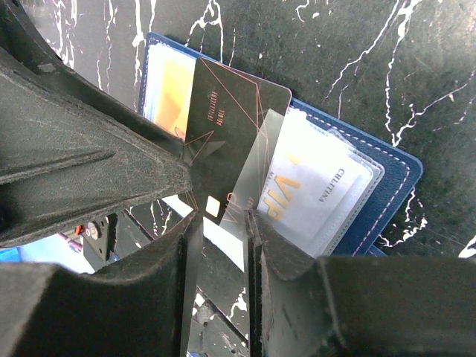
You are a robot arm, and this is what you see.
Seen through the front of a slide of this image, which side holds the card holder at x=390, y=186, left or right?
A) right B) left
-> A) right
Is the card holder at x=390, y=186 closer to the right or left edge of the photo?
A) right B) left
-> A) right
